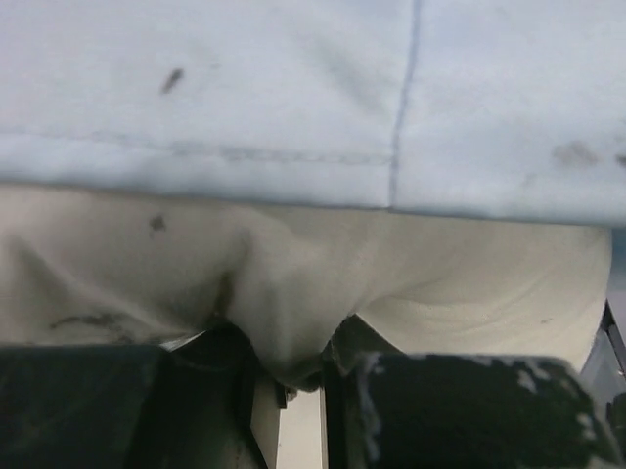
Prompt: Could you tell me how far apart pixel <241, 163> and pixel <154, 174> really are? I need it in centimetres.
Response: Approx. 1.9 cm

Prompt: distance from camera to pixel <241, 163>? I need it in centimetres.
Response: Approx. 8.2 cm

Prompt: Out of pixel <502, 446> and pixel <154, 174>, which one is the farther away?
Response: Pixel <154, 174>

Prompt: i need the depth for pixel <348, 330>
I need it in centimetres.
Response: Approx. 9.0 cm

